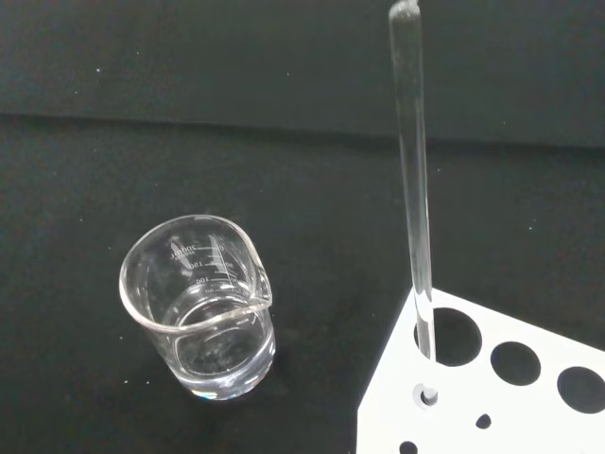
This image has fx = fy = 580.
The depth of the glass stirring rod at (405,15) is 5.8 in.
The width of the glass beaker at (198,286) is 2.6 in.
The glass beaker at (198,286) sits 13.7 in from the camera.
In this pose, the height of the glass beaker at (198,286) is 3.9 in.
